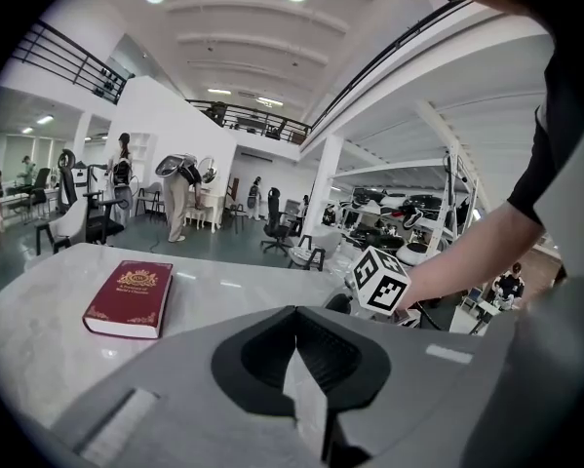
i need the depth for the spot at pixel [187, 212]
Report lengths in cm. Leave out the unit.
294
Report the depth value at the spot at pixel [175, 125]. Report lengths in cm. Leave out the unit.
245
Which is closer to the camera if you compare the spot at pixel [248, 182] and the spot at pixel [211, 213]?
spot at pixel [211, 213]
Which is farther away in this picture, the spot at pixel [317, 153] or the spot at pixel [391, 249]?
spot at pixel [317, 153]
